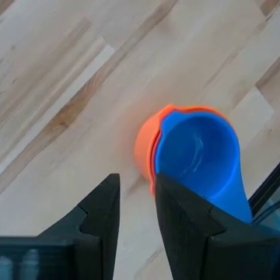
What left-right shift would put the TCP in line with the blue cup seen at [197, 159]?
right by 6.9 cm
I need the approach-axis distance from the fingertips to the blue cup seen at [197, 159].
13.2 cm
